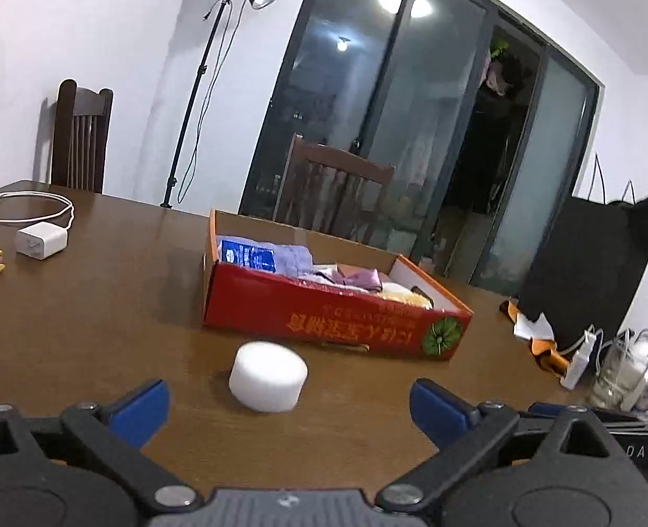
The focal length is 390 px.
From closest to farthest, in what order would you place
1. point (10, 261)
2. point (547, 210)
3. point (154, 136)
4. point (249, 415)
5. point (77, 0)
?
point (249, 415) < point (10, 261) < point (77, 0) < point (154, 136) < point (547, 210)

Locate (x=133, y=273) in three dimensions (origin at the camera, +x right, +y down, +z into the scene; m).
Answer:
(-0.229, 0.010, 0.430)

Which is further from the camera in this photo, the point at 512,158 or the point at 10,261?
the point at 512,158

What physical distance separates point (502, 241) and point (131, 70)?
2538 millimetres

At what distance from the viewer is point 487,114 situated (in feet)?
7.909

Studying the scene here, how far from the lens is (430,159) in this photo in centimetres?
235.0

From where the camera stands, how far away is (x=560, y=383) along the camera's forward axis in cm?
53.7

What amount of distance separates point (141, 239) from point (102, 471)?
54.1 centimetres

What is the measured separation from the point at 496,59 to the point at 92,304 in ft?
9.538

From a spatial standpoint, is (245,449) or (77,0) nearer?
(245,449)

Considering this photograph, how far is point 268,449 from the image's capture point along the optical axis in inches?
9.76

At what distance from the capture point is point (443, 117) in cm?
226.4

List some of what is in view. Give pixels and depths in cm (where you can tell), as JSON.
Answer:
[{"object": "blue packet", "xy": [248, 256]}, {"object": "white foam cylinder", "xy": [269, 375], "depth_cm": 27.9}, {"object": "red cardboard box", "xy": [334, 320], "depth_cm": 41.2}, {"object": "white charger", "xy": [41, 242], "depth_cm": 36.6}, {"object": "black bag", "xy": [589, 273], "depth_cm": 67.4}]

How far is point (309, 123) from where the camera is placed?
2.135 m

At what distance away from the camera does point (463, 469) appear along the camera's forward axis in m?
0.065

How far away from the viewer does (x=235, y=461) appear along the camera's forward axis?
22.7 cm

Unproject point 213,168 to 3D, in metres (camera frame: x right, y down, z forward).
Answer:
(-0.577, -0.513, 1.972)

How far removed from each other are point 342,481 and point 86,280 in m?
0.337
